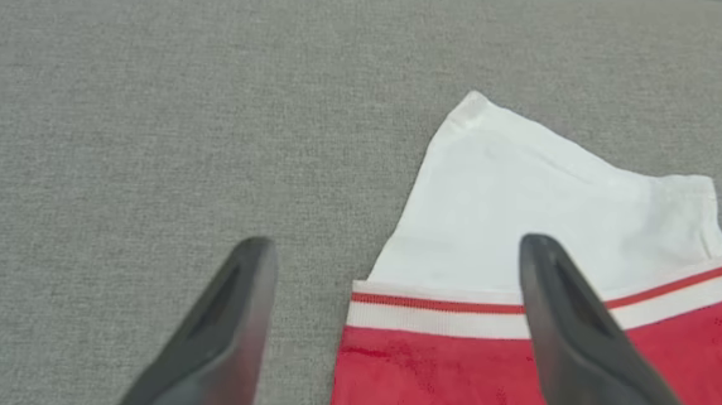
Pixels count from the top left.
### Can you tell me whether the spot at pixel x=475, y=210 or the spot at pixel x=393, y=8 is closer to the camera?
The spot at pixel x=475, y=210.

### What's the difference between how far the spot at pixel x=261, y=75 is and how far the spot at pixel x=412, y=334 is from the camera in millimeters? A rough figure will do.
85 millimeters.

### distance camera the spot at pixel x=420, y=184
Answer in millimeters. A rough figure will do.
271 millimeters.

